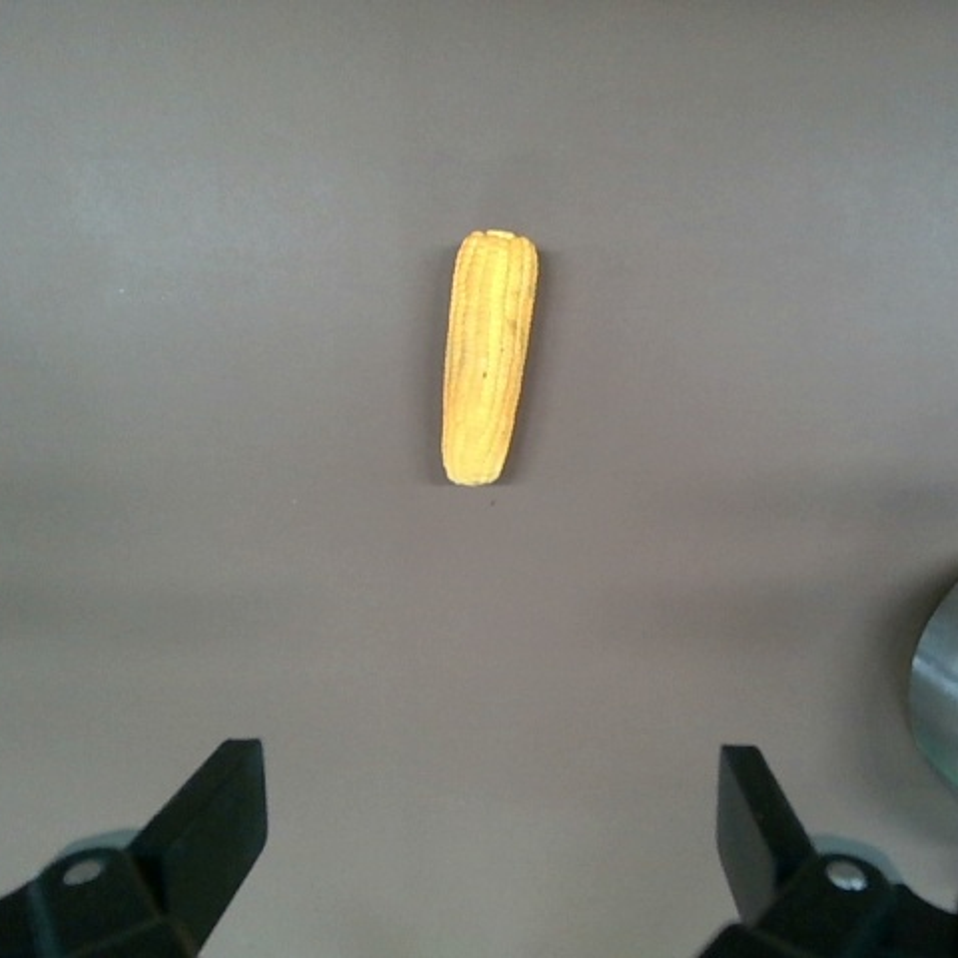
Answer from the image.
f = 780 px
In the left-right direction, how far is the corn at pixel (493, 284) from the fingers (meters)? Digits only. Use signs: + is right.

-0.019

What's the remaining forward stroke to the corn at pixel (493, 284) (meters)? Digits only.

0.311

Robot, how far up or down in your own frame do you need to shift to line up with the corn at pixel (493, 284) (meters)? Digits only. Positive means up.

+0.142

